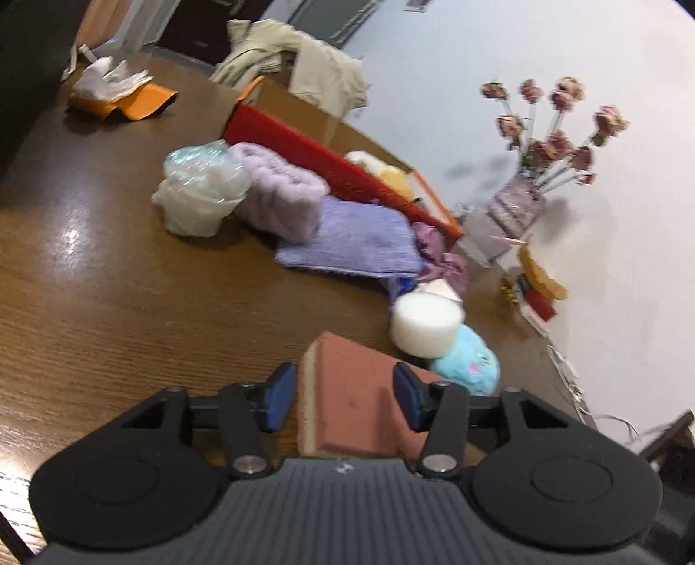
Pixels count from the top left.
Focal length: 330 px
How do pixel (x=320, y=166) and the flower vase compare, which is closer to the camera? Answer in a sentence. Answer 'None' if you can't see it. Measured from the camera, the closer of pixel (x=320, y=166) and the flower vase is pixel (x=320, y=166).
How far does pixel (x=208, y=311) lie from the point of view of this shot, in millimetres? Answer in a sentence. Pixel (x=208, y=311) has a depth from the camera of 185 mm.
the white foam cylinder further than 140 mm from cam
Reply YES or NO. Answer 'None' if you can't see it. YES
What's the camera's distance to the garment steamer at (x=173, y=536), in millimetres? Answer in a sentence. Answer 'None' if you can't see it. None
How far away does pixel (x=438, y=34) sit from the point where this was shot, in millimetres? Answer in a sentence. From the lens, pixel (x=438, y=34) is about 1385 mm away.
